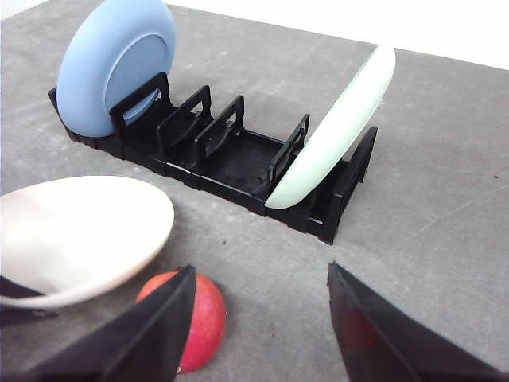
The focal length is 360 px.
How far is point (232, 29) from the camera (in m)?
0.740
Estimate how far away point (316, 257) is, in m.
0.379
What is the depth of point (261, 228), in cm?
40.5
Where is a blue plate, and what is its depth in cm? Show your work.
Location: (115, 64)
Edge pixels: (78, 30), (139, 87)
Size in pixels = sqrt((139 - 78)**2 + (87 - 30)**2) = 83 px
True size ~ 9.9 cm
Distance = focal length * true size / size in pixels = 360 * 9.9 / 83 = 42.9 cm
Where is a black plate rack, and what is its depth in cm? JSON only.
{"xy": [231, 163], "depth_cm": 46.9}
